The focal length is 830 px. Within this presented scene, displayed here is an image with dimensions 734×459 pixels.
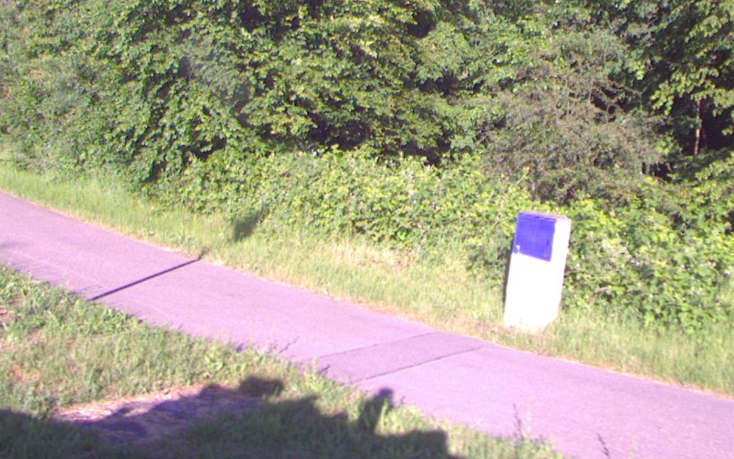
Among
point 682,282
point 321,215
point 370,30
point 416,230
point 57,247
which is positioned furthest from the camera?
point 370,30

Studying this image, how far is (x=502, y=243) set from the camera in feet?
32.3

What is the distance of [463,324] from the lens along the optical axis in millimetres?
7948

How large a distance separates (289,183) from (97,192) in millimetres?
5045

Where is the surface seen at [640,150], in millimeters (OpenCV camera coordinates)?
(4494, -1249, 13418)

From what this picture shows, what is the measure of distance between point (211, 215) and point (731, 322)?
8.47 metres

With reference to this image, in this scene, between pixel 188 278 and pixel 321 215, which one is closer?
pixel 188 278

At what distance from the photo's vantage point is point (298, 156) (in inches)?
558

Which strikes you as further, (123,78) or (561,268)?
(123,78)

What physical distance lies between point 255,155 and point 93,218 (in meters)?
2.77

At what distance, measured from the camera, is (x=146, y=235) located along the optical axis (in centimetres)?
1188

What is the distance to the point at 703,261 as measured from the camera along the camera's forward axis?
27.4 feet

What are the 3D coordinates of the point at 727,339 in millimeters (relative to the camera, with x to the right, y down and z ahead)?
(3403, 990, 7754)

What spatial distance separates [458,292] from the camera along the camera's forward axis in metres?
9.28

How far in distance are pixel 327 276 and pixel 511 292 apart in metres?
2.12

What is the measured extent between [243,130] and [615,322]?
8.46 meters

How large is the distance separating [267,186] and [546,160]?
187 inches

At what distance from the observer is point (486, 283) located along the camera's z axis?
9.57 m

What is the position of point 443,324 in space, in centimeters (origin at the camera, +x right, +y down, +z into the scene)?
(74, 87, 806)

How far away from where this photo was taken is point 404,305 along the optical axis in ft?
27.7

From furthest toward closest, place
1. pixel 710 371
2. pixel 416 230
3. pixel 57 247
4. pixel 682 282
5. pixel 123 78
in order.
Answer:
pixel 123 78 → pixel 416 230 → pixel 57 247 → pixel 682 282 → pixel 710 371

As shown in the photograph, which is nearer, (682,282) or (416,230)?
(682,282)

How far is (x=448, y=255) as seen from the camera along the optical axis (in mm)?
10197
